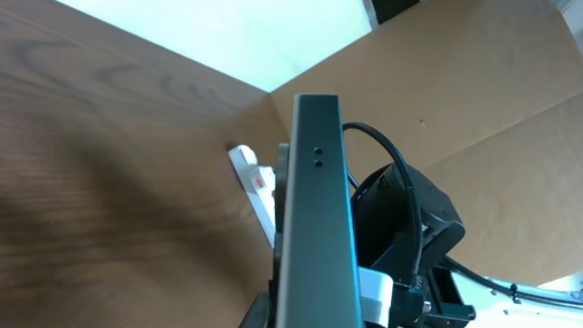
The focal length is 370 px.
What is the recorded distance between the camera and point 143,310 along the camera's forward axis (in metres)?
0.388

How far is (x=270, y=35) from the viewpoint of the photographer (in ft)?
2.807

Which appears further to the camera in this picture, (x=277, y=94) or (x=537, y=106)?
(x=277, y=94)

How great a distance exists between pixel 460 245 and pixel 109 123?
2.909ft

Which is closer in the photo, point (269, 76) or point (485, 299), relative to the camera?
point (485, 299)

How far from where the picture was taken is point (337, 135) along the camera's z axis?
4.30 inches

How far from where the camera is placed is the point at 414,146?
1.022 meters

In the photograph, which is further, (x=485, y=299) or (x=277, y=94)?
(x=277, y=94)

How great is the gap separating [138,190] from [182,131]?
7.02 inches

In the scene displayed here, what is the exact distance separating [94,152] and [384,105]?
2.618 ft

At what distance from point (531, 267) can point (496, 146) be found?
32.7 cm

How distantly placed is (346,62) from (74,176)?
85.3cm

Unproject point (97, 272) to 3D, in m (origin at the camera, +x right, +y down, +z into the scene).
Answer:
(-0.185, 0.104, 0.363)

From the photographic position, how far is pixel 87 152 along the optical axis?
1.396 ft

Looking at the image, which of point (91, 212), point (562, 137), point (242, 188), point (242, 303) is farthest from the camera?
point (562, 137)

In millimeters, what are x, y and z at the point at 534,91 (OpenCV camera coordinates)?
(617, -185, 914)

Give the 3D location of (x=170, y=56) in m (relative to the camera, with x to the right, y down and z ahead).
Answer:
(-0.223, -0.198, 0.714)

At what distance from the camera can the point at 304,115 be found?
0.116 meters

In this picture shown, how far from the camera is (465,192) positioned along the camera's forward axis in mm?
976

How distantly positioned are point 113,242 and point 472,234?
0.887 metres

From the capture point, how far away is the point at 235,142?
792 millimetres

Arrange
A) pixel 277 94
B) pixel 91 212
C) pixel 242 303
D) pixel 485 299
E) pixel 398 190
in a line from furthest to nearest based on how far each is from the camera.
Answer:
pixel 277 94 → pixel 242 303 → pixel 91 212 → pixel 485 299 → pixel 398 190

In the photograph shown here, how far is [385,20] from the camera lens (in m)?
1.058
